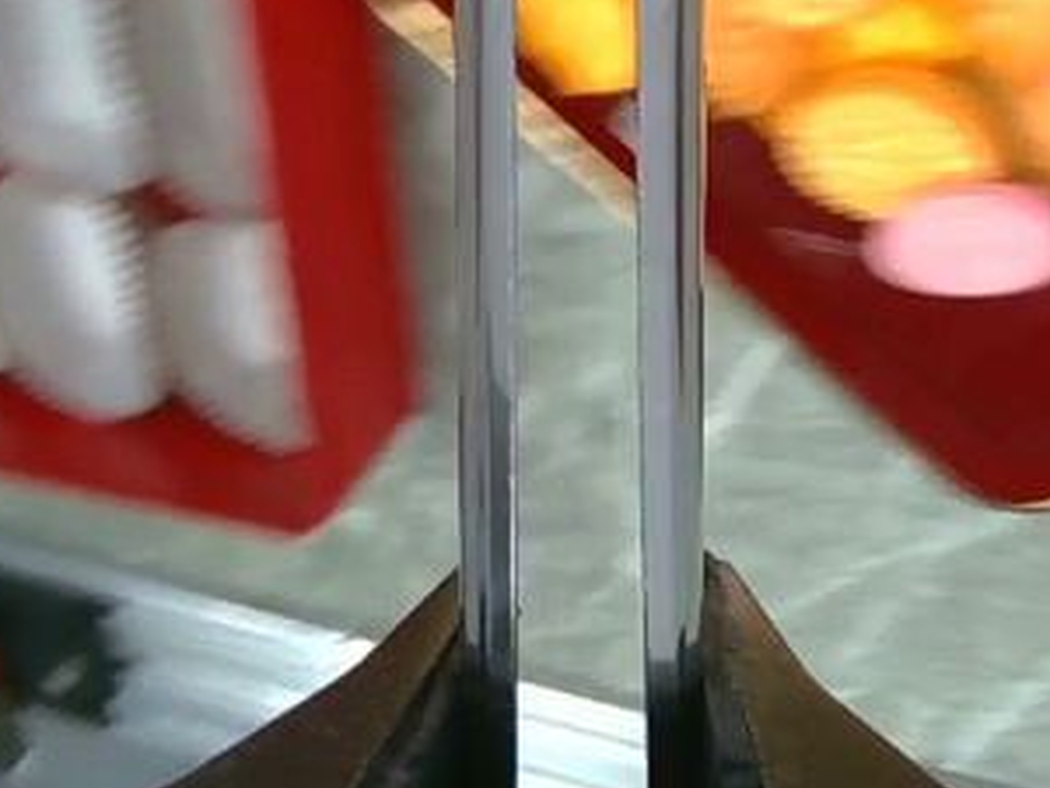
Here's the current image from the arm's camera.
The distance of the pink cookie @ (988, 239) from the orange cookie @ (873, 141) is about 3.7 cm.
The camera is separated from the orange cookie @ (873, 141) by 31.4 cm.
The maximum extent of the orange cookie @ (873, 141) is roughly 5.0 cm.
